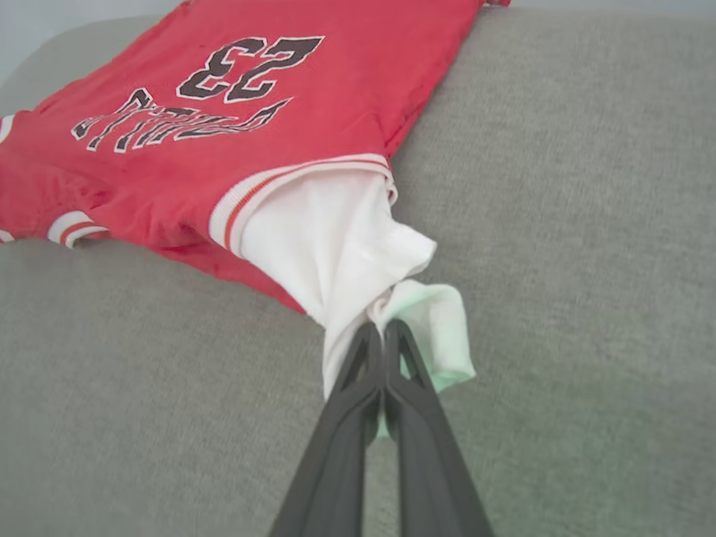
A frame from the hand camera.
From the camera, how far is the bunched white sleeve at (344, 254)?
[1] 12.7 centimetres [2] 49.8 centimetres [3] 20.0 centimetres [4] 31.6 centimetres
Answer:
[1] 12.7 centimetres
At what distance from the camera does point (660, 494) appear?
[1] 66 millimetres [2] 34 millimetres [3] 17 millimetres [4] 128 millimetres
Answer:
[4] 128 millimetres
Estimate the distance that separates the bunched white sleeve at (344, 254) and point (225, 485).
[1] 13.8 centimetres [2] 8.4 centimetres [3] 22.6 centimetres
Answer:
[1] 13.8 centimetres
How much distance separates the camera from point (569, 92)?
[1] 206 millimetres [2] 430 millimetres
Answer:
[1] 206 millimetres
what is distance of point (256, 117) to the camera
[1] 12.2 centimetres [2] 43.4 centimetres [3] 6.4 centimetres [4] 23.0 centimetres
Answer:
[4] 23.0 centimetres
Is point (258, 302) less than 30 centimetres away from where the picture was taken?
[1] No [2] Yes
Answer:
[2] Yes
